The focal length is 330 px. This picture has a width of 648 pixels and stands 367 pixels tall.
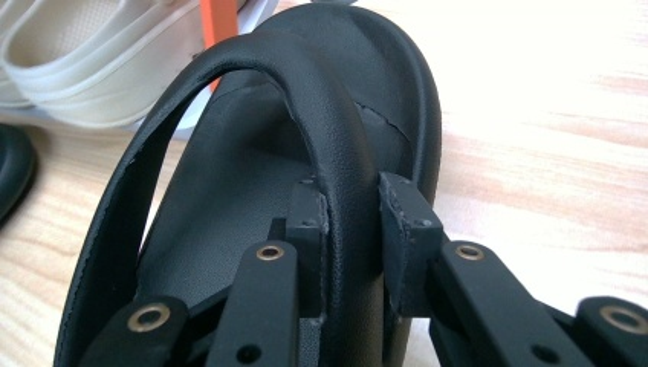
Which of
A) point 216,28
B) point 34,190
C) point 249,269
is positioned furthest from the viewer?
point 34,190

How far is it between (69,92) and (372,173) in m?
0.195

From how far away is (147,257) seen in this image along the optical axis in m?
0.148

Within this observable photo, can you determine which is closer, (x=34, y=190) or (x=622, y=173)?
(x=622, y=173)

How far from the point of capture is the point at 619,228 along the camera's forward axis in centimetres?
16.0

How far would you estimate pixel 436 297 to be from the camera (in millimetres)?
71

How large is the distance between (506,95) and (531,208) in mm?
75

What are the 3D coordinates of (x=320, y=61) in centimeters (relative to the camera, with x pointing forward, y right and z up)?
(9.7, -0.1, 3.5)

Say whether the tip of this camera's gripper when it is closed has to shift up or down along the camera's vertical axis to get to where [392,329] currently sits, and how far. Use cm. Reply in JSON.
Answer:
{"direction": "down", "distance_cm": 3.4}

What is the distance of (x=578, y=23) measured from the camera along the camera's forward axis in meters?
0.219

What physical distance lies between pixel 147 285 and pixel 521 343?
5.64 inches

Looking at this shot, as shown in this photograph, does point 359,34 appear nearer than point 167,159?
Yes

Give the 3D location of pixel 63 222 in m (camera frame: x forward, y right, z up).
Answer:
(0.211, -0.167, -0.025)

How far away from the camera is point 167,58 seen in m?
0.220

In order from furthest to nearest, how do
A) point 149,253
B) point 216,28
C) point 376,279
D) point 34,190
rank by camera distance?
point 34,190 > point 216,28 > point 149,253 > point 376,279

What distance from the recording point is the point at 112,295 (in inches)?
5.26

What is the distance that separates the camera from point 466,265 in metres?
0.065

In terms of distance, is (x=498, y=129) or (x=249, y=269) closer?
(x=249, y=269)

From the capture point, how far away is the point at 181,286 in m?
0.134

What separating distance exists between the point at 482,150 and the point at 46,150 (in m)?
0.299

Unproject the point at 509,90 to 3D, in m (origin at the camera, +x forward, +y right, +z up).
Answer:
(0.204, 0.115, 0.057)

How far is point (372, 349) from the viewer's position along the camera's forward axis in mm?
81

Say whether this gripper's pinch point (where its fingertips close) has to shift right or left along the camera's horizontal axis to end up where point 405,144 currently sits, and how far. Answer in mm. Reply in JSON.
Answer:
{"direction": "right", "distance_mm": 24}

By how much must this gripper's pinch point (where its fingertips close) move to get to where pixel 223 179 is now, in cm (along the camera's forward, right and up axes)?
(4.0, -5.4, 0.8)

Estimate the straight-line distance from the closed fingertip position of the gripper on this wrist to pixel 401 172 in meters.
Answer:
0.028
